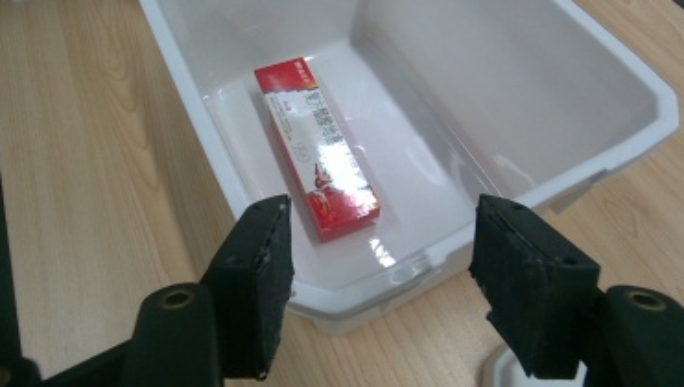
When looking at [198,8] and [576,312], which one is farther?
[198,8]

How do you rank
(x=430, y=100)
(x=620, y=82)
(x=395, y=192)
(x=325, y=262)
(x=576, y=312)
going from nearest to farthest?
(x=576, y=312), (x=620, y=82), (x=325, y=262), (x=395, y=192), (x=430, y=100)

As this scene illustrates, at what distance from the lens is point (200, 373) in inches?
2.09

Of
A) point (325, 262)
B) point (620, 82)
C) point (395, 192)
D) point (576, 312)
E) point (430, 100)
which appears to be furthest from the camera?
point (430, 100)

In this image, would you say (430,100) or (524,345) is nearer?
(524,345)

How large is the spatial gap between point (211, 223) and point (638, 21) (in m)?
0.424

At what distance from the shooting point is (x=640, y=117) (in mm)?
170

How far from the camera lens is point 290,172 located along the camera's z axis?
0.288 metres

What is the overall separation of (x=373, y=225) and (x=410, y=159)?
0.060m

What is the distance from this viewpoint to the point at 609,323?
0.064 metres

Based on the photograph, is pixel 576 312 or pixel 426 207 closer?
pixel 576 312

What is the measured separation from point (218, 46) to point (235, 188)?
20.1cm

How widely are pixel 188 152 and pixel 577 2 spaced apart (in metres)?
0.385

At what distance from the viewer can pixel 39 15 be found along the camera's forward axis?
14.70 inches

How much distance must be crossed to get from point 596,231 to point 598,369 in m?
0.245

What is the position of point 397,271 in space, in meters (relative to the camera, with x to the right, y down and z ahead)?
(0.018, 0.025, 0.127)

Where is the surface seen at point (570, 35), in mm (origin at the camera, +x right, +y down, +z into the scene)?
(110, -76, 191)

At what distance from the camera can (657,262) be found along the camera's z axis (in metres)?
0.261

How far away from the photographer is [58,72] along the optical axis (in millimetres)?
340

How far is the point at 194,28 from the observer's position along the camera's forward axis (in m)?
0.279

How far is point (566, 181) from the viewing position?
143 millimetres

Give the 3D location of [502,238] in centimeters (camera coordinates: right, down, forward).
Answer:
(3.5, 1.0, 8.6)

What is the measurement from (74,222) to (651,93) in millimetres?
338
